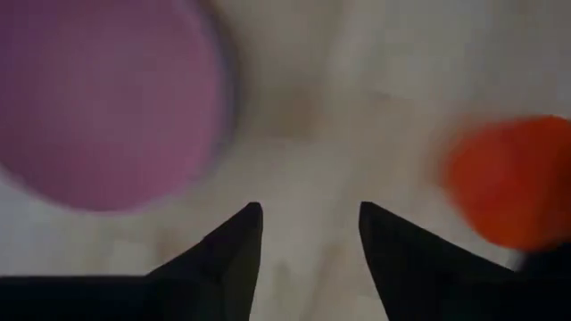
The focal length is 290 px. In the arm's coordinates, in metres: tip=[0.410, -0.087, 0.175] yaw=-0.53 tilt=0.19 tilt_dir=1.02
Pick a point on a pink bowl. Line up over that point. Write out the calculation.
Pink bowl: pixel (102, 150)
Going straight down, the gripper lands at: (298, 155)
Gap right in the picture ≈ -0.140 m
Gap up in the picture ≈ 0.014 m
Picture right, in the arm's axes = (cos(yaw), sin(yaw)) = (cos(-0.53), sin(-0.53)) = (0.863, -0.506)
Picture up, in the arm's axes = (-sin(yaw), cos(yaw)) = (0.506, 0.863)
Move = gap right * picture right + gap up * picture up = -0.140 * (0.863, -0.506) + 0.014 * (0.506, 0.863) = (-0.114, 0.083) m
Goal = tip + move = (0.410, -0.087) + (-0.114, 0.083) = (0.296, -0.004) m
Length of the move = sqrt((-0.114)^2 + 0.083^2) = 0.141 m
Lined up before moving (within 0.02 m)? 0.141 >= 0.02, so no
